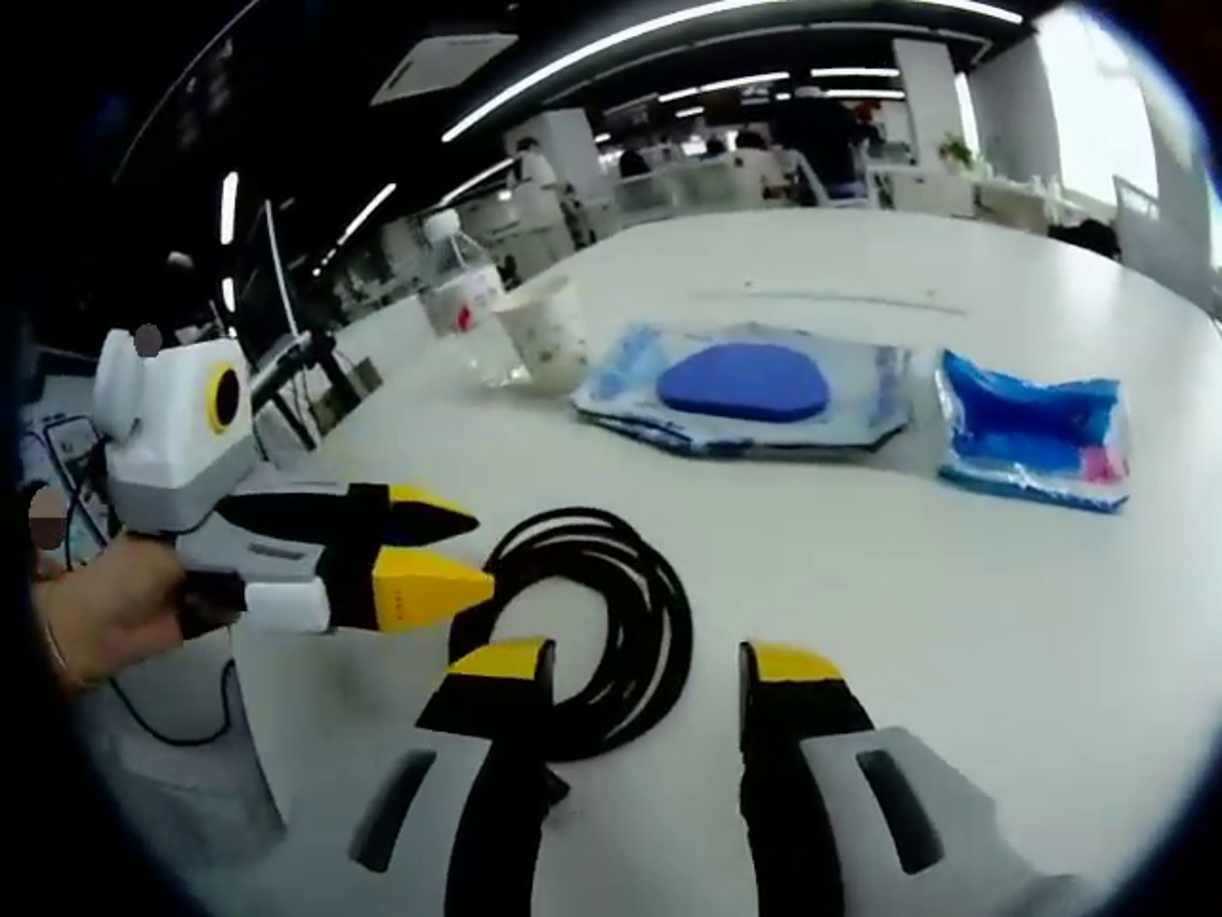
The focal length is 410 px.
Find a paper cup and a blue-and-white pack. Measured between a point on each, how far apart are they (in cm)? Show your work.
Paper cup: pixel (541, 314), depth ≈ 26.7 cm
Blue-and-white pack: pixel (617, 400), depth ≈ 26.5 cm
Gap in the image plane ≈ 8.4 cm
Depth gap = 26.7 - 26.5 = 0.2 cm
Straight-line distance = sqrt(gap in the image plane^2 + depth gap^2) = sqrt(8.4^2 + 0.2^2) = 8.4 cm
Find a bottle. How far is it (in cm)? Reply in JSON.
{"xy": [464, 285], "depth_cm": 29.8}
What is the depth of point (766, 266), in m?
0.43
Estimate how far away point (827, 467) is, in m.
0.18
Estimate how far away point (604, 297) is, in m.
0.49
